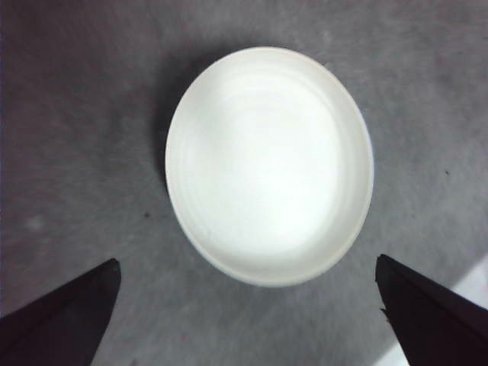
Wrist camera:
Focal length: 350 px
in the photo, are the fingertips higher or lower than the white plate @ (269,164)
lower
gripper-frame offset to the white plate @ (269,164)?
right: 0.7 inches, down: 1.0 inches, forward: 8.0 inches
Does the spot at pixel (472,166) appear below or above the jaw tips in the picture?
above
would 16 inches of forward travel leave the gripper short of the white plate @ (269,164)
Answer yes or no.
no
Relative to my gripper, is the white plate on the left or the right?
right
